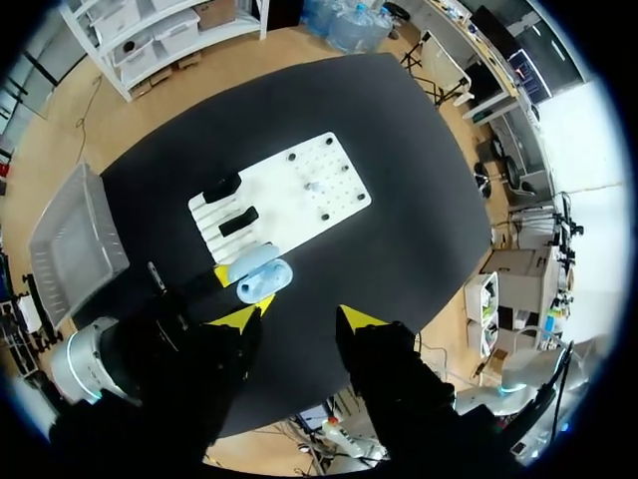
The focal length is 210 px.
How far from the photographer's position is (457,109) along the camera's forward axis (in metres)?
1.457

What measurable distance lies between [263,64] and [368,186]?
4.489 feet

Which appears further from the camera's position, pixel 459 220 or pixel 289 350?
pixel 459 220

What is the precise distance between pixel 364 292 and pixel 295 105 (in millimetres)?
392

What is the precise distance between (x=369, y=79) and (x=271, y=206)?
0.404m

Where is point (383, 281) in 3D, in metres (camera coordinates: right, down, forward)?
(0.152, 0.097, 0.390)

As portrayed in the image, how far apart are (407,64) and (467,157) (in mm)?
994

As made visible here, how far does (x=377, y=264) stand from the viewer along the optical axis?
38.8cm

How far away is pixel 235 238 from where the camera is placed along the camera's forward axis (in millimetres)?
332

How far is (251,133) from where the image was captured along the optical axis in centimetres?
34.8

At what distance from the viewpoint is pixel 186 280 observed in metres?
0.318

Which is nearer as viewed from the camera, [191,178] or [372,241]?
[191,178]

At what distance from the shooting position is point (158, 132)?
0.311m

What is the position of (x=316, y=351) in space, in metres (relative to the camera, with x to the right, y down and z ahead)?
(0.020, 0.228, 0.359)

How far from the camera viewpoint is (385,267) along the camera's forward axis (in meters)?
0.391

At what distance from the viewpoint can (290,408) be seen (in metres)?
0.340

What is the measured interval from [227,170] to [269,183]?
79mm

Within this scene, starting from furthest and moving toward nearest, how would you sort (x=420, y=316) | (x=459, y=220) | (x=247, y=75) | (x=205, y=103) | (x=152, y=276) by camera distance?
(x=247, y=75) → (x=459, y=220) → (x=420, y=316) → (x=205, y=103) → (x=152, y=276)

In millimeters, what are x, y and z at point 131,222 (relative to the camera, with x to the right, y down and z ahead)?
(-331, -20, 297)

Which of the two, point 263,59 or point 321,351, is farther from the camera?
point 263,59

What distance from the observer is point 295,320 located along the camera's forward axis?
354 millimetres

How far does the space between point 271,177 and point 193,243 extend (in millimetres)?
176

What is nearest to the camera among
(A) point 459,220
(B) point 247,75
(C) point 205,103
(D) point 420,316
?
(C) point 205,103
